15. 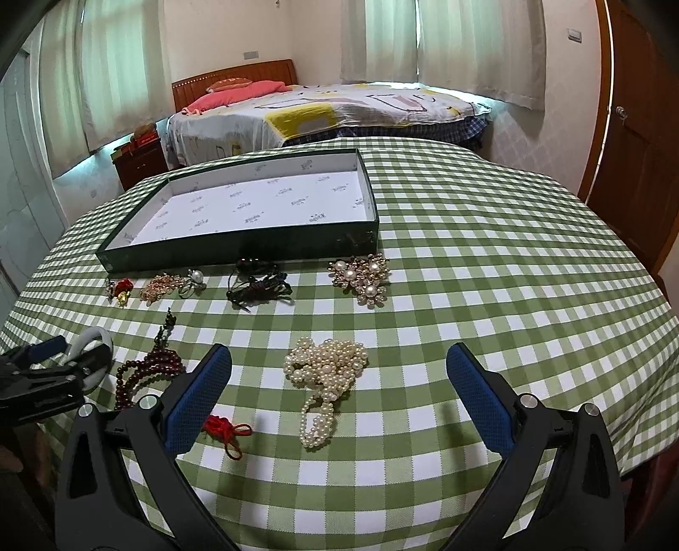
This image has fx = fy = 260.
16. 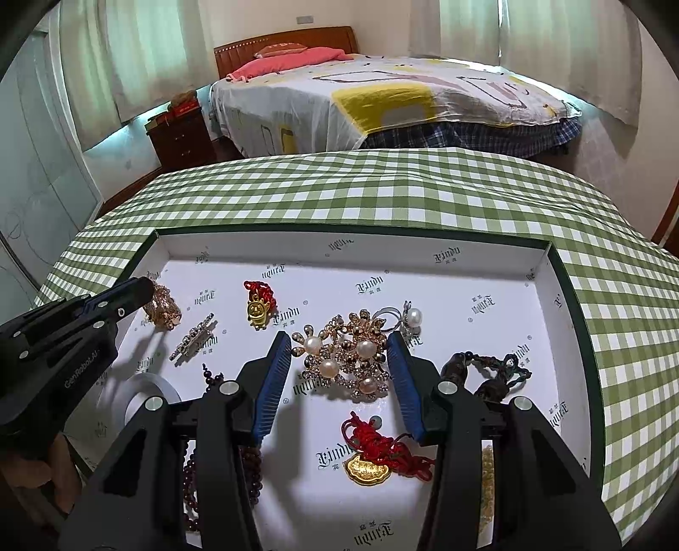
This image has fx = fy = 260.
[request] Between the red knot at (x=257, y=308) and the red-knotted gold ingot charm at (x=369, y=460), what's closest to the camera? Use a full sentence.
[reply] The red-knotted gold ingot charm is closer to the camera.
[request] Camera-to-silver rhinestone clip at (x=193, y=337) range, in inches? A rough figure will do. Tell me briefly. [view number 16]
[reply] About 6 in from the camera.
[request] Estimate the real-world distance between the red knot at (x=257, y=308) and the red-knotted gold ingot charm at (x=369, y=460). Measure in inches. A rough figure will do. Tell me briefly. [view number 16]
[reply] Just about 4 in.
